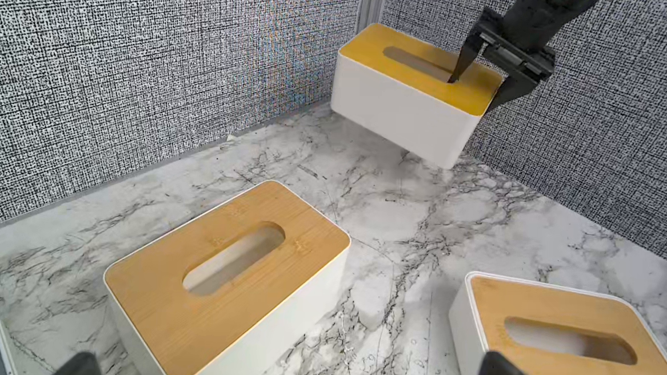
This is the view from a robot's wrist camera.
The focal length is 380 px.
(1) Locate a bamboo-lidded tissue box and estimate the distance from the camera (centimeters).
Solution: (402, 94), 50.0 centimeters
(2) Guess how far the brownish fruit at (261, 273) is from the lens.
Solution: The camera can't see the brownish fruit from here.
